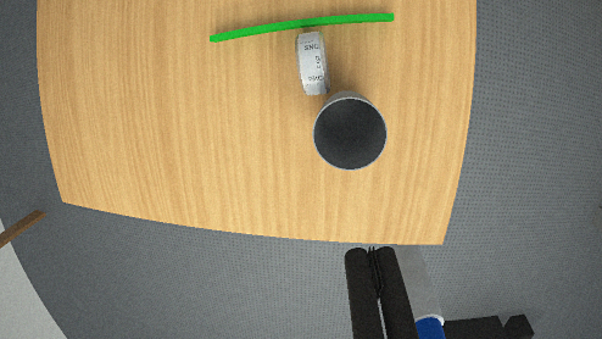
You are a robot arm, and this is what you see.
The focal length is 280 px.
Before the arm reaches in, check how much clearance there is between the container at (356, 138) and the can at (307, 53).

6 millimeters

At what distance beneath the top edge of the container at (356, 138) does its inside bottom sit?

126 millimeters

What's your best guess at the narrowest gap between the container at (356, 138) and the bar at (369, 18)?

98 millimeters

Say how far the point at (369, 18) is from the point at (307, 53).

113 millimeters

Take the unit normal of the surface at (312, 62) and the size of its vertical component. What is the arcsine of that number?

90°

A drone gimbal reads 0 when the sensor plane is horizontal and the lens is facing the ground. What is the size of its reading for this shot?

22°

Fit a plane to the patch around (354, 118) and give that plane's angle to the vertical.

90°

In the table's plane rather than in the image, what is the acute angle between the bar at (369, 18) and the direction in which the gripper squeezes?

6°

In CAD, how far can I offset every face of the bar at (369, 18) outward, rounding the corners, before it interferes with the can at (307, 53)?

17 millimeters

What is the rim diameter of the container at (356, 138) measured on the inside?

78 millimeters

